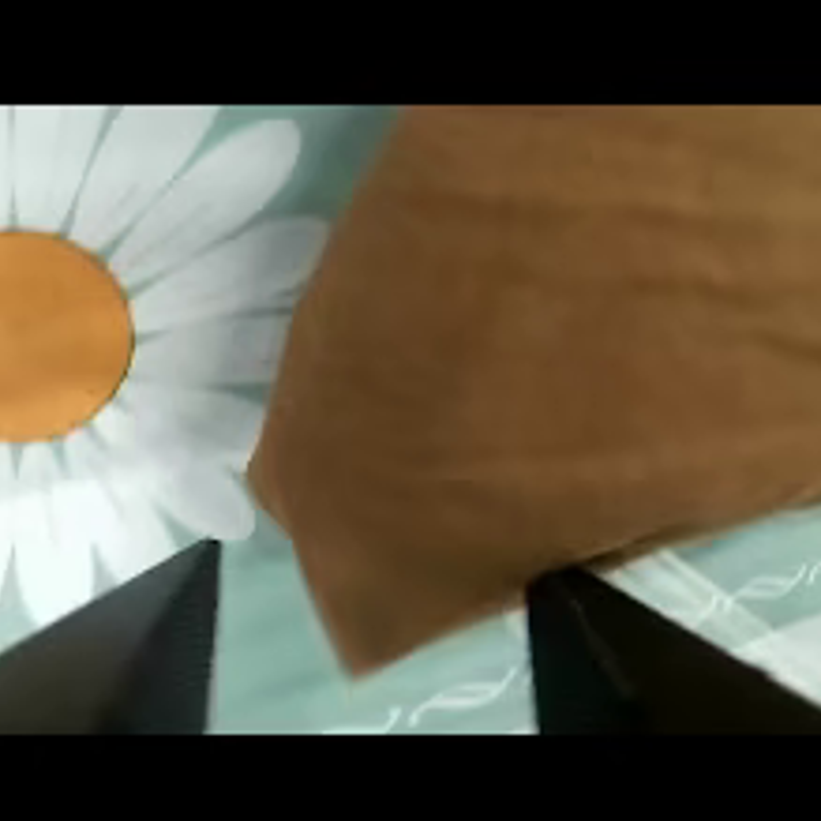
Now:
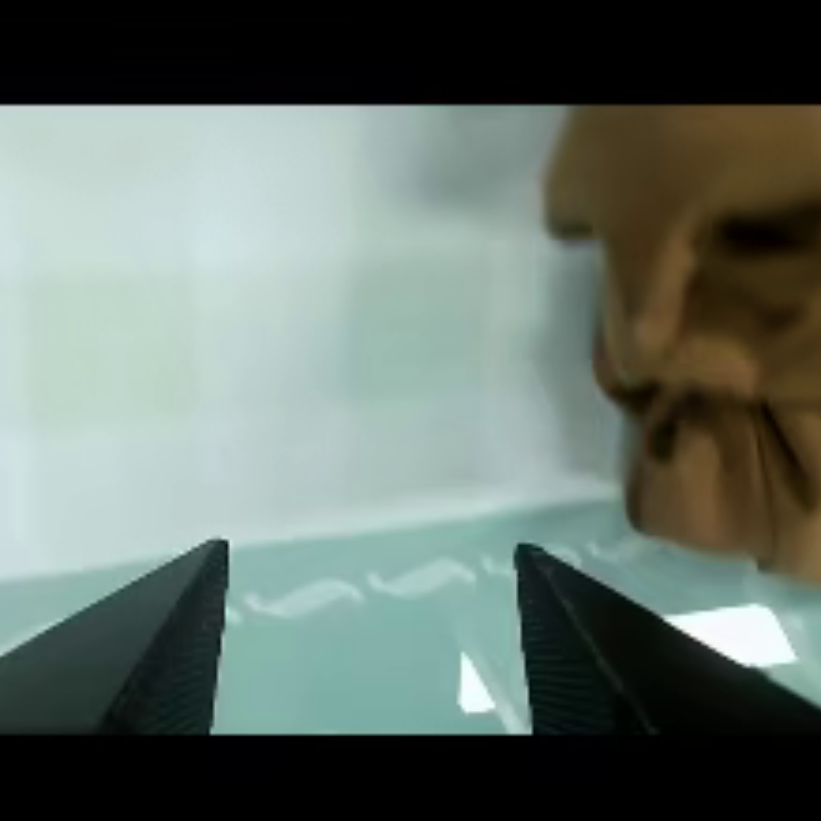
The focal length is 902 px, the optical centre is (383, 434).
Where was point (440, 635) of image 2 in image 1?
out of view
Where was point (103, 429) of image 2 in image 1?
out of view
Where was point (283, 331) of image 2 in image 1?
out of view
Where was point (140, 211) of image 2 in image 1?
out of view
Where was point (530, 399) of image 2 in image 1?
out of view
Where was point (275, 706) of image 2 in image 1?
out of view
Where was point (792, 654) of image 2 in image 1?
out of view
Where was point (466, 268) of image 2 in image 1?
out of view
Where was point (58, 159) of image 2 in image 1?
out of view
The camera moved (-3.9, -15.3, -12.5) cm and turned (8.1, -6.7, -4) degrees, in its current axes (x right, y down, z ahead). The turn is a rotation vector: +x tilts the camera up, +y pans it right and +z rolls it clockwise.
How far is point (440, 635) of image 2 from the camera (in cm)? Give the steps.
Match in image 1: out of view, so can't triangulate
Depth by eye ≈ 26.9 cm
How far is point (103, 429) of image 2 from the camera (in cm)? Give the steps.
Match in image 1: out of view, so can't triangulate
Depth by eye ≈ 22.2 cm
